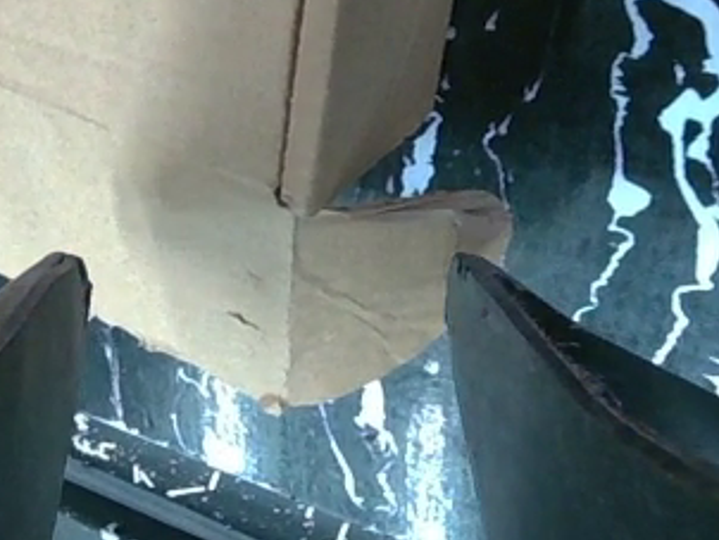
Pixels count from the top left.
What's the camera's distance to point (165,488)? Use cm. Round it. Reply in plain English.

The distance from the camera to point (165,488) is 30 cm.

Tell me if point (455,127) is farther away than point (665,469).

yes

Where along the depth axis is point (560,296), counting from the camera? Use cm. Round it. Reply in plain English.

Point (560,296) lies at roughly 19 cm from the camera.

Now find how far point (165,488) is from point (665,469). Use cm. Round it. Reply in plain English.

Straight-line distance, point (665,469) to point (165,488): 25 cm.

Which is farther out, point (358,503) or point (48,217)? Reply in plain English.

Between point (48,217) and point (358,503), the one that lies farther from the camera is point (358,503).

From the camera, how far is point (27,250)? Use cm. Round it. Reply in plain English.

Seen from the camera, point (27,250) lies at a depth of 18 cm.

